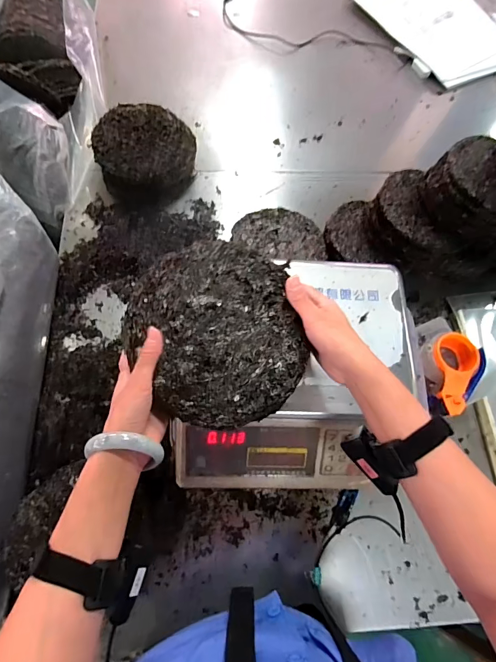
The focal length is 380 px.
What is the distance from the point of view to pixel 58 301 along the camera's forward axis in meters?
0.813

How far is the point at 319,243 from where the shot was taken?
837 millimetres

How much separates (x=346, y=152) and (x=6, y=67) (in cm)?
83.4

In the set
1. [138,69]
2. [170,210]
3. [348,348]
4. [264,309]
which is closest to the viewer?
[348,348]

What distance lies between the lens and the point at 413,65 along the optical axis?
1167 millimetres

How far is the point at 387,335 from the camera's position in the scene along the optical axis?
544 millimetres

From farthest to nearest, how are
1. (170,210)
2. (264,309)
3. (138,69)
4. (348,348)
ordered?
1. (138,69)
2. (170,210)
3. (264,309)
4. (348,348)

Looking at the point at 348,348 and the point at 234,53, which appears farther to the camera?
the point at 234,53

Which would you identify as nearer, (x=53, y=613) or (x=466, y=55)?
(x=53, y=613)

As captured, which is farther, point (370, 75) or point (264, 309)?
point (370, 75)

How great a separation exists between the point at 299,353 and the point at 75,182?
2.584ft

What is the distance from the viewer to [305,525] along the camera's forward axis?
0.705 m

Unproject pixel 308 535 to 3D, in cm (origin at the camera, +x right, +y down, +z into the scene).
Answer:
(11.2, 37.5, 70.1)

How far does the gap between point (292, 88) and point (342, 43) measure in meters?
0.257

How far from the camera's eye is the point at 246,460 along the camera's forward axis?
53.4cm

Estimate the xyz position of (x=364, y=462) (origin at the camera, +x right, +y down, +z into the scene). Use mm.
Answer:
(127, 142, 414)

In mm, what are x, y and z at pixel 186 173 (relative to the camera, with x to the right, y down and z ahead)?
(-150, -385, 931)

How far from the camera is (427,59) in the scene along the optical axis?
3.801ft

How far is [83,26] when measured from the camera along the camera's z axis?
110.1 cm

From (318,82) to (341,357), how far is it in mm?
1074

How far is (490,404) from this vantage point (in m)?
0.815

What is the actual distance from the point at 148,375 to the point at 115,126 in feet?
2.408

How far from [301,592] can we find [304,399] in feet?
1.296
